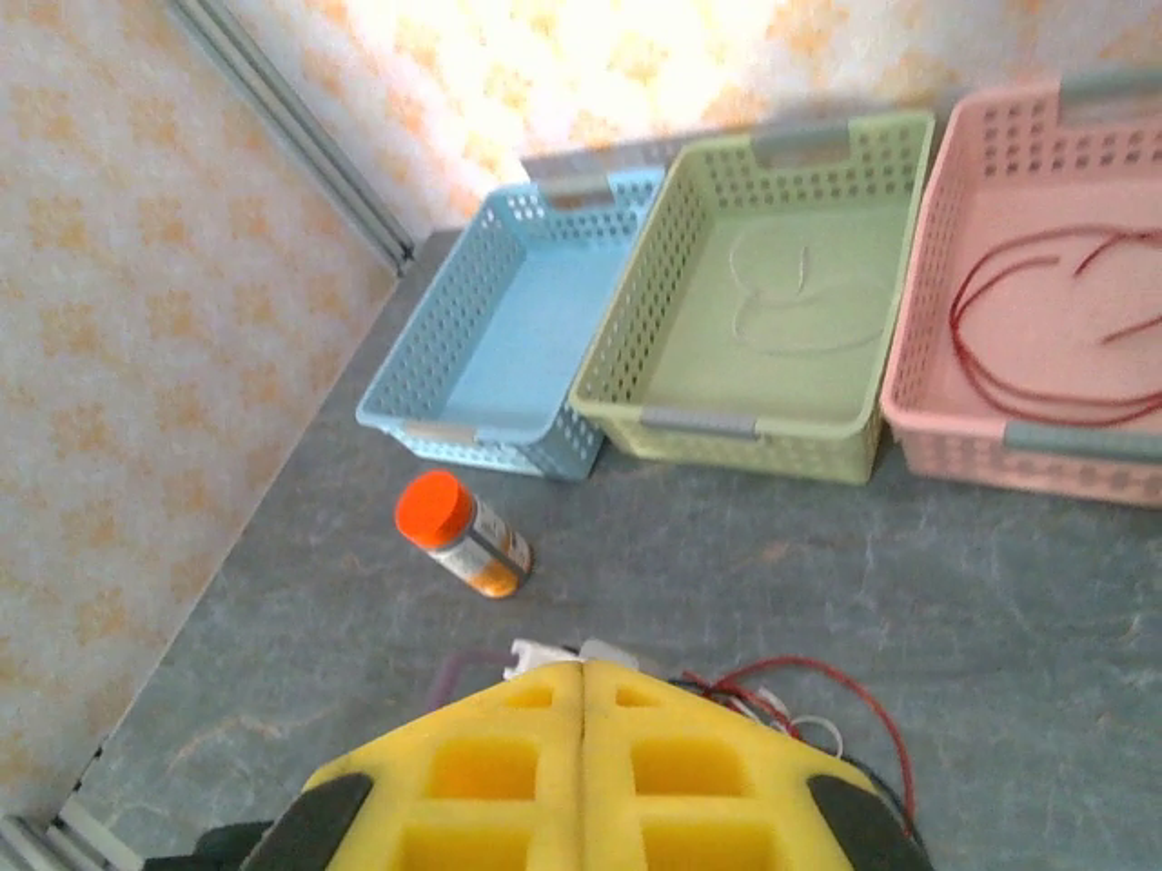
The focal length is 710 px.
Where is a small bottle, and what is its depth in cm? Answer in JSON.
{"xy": [442, 518], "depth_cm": 47.0}
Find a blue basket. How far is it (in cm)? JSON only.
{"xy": [469, 389], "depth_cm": 69.8}
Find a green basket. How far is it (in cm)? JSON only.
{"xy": [739, 345], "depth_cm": 58.1}
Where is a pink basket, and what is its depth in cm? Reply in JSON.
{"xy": [1035, 158], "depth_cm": 52.5}
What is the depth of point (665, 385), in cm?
59.1
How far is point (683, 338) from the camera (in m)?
0.614
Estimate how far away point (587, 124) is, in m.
0.678
